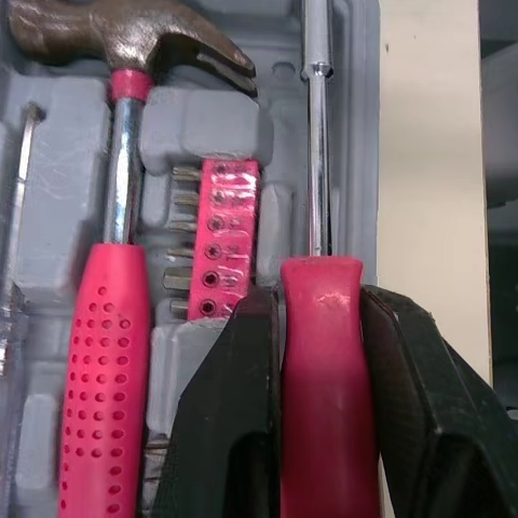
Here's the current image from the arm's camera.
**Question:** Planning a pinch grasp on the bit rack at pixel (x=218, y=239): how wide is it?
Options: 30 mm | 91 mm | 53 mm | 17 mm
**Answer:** 17 mm

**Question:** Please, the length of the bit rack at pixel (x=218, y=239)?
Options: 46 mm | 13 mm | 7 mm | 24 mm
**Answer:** 46 mm

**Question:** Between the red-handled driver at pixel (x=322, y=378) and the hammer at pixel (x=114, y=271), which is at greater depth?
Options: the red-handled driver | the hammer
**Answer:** the hammer

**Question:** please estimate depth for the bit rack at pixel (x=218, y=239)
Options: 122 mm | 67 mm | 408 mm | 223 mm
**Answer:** 122 mm

